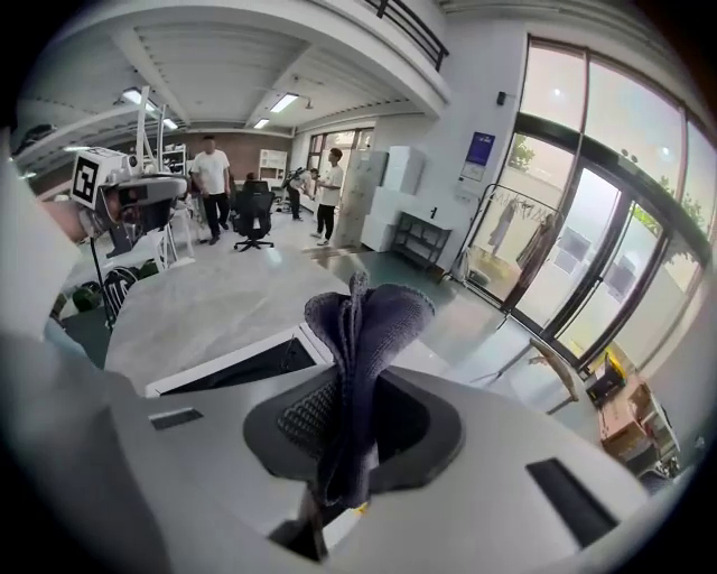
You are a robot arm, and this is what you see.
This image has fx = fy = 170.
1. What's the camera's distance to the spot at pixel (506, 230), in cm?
Around 172.0 centimeters.
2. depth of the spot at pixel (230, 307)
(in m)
0.346 meters or so.
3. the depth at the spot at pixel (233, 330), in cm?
I'd estimate 30.2 centimeters.
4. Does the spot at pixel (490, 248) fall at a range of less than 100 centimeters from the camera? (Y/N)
N
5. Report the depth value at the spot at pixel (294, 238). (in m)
The camera is 3.031 meters from the spot at pixel (294, 238).
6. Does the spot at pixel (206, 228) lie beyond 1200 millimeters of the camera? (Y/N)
Y
